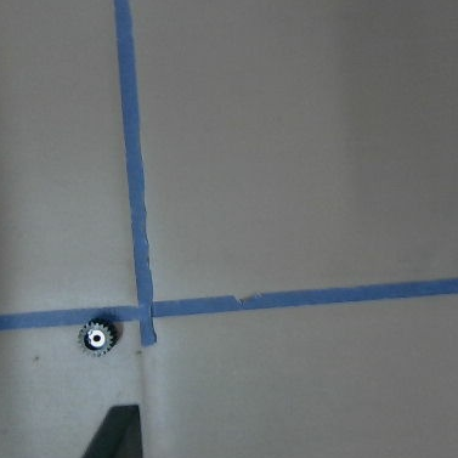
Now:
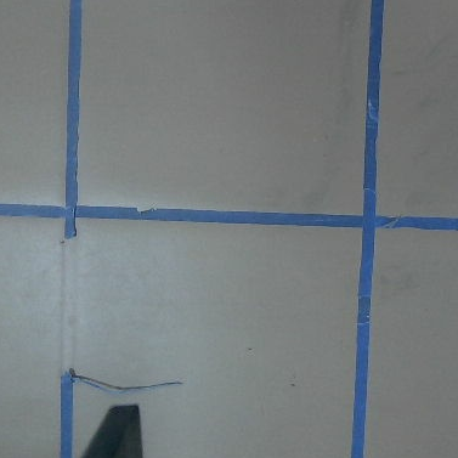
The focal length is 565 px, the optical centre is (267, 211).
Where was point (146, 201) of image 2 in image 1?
[245, 285]
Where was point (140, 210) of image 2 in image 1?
[239, 299]
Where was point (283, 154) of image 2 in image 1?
[423, 204]
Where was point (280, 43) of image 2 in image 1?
[405, 56]
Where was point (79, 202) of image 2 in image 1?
[156, 297]
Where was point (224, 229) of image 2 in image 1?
[353, 310]
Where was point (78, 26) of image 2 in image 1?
[129, 61]
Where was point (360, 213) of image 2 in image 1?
out of view
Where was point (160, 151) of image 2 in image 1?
[259, 217]
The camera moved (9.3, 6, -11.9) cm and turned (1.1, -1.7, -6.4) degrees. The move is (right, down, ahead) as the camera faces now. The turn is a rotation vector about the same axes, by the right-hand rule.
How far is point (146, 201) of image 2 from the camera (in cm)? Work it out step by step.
Match in image 1: (245, 285)
Lens distortion: small
Without the rotation = (245, 285) rotated by (-1.1, 1.7, 6.4) degrees = (253, 294)
Parallax in x = 253 - 146 = 107 px
Pixels from centre = 253 - 267 = -14 px
Depth = (focal length * move right - pixels from centre * move ahead) / parallax = (565 * 9.3 - (-14) * (-11.9)) / 107 = (5254.5 - 166.6) / 107 = 5087.9 / 107 = 47.6 cm
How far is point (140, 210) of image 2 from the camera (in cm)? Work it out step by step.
Match in image 1: (239, 299)
Lens distortion: small
Without the rotation = (239, 299) rotated by (-1.1, 1.7, 6.4) degrees = (245, 307)
Parallax in x = 245 - 140 = 105 px
Pixels from centre = 245 - 267 = -22 px
Depth = (focal length * move right - pixels from centre * move ahead) / parallax = (565 * 9.3 - (-22) * (-11.9)) / 105 = (5254.5 - 261.8) / 105 = 4992.7 / 105 = 47.5 cm
